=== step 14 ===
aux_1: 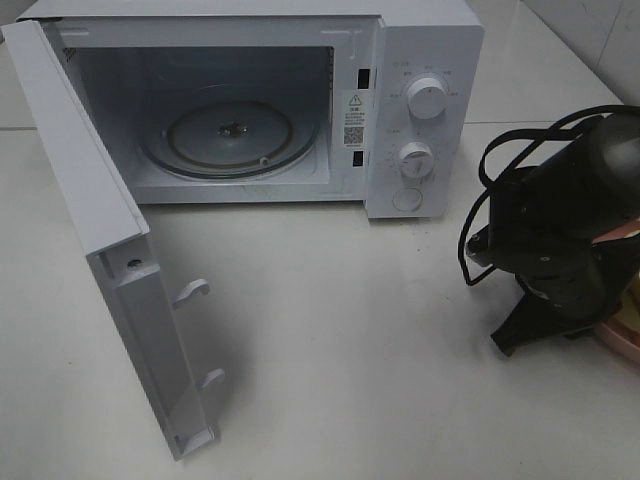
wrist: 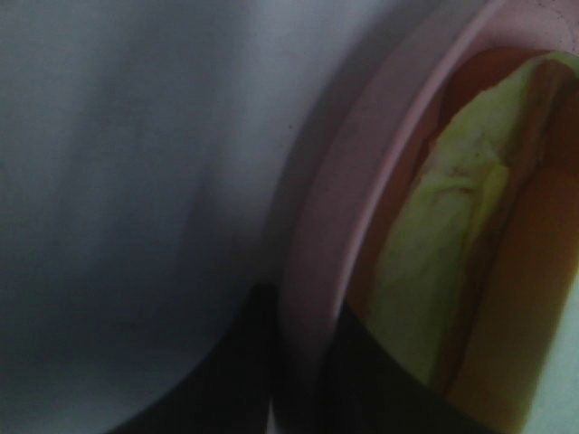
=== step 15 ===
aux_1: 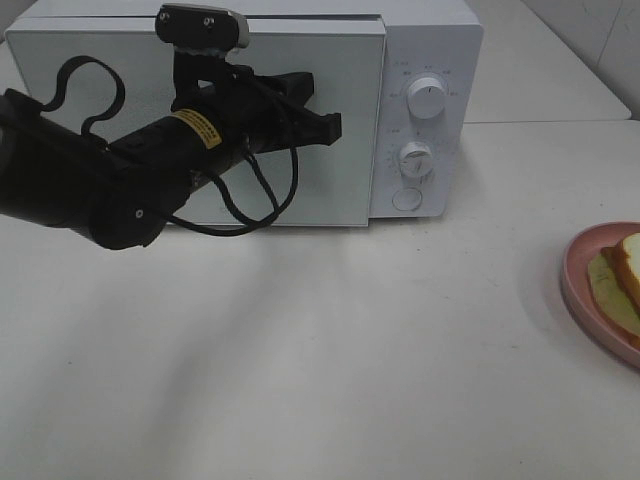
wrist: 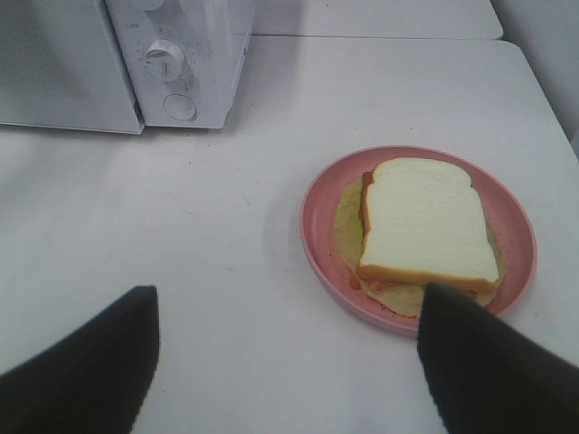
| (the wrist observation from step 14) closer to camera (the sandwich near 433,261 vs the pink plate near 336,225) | pink plate |
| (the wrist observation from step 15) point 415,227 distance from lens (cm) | 39.3 |
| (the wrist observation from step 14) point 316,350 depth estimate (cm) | 9.1 |
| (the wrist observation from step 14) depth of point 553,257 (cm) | 11.1 |
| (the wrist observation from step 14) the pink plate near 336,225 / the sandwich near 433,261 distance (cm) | 4.7 |
